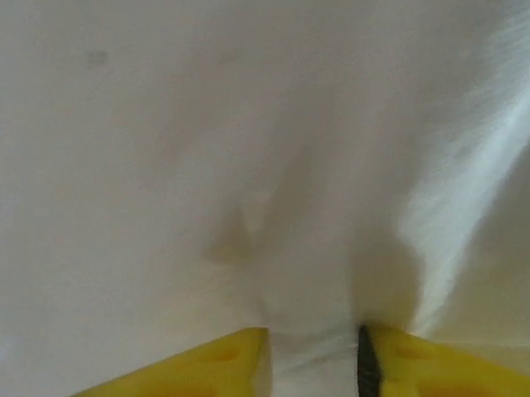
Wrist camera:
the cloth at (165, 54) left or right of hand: left
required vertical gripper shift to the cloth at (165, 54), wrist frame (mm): 54 up
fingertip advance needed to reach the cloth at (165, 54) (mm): 9
